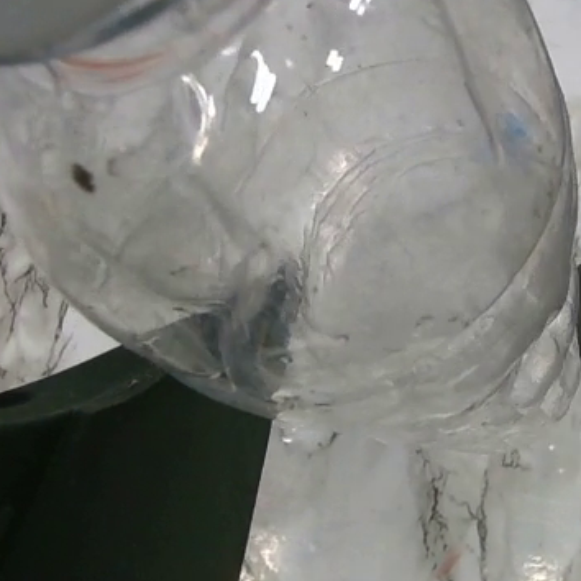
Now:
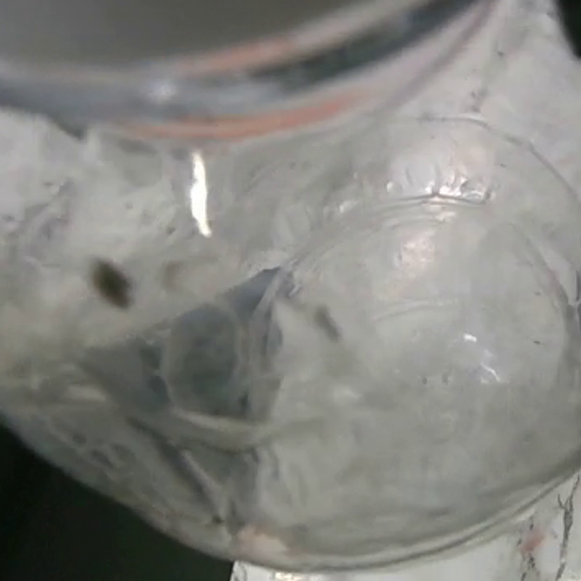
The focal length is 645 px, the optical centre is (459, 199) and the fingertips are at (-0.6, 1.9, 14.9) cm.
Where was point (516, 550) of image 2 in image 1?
[432, 576]
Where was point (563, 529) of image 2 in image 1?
[479, 540]
